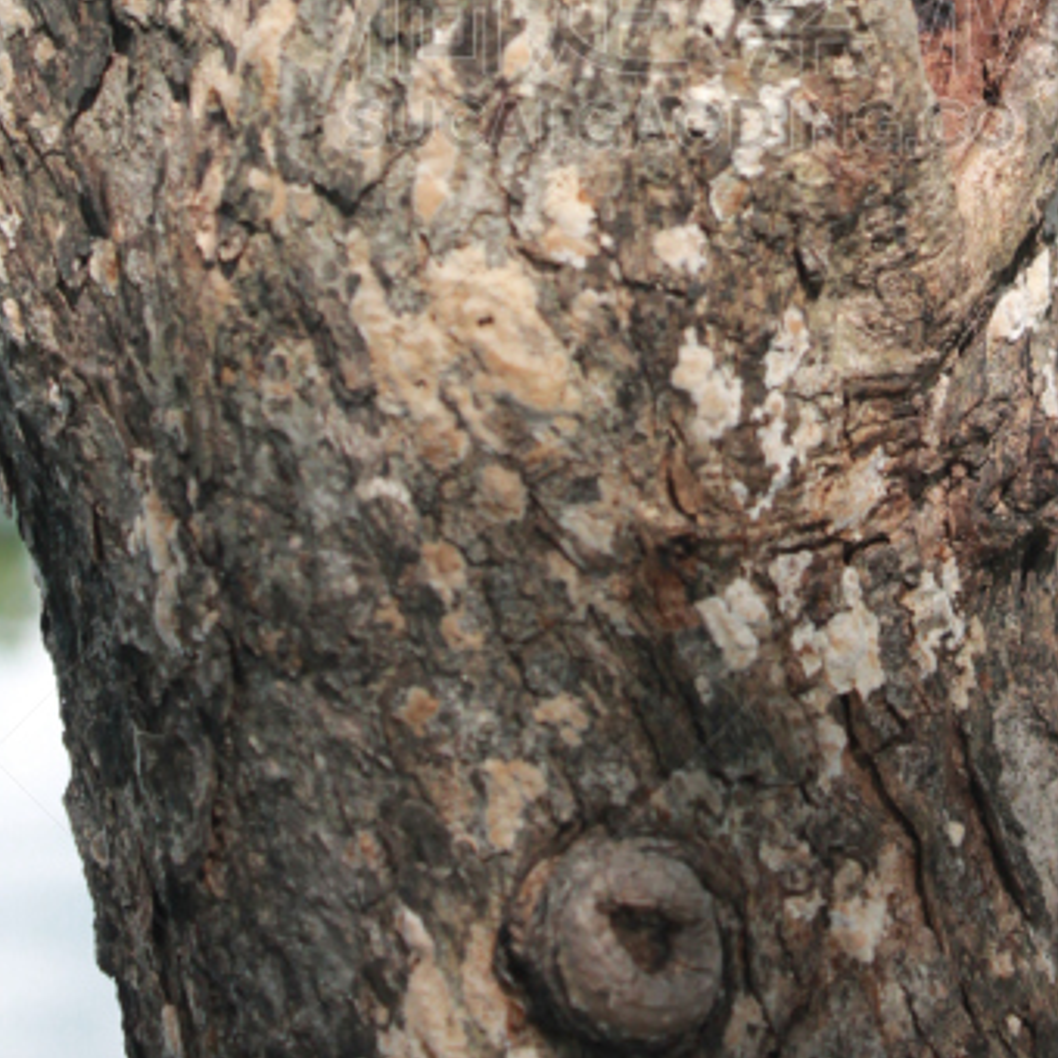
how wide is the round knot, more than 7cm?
no
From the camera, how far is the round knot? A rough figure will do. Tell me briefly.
The round knot sits 76cm from the camera.
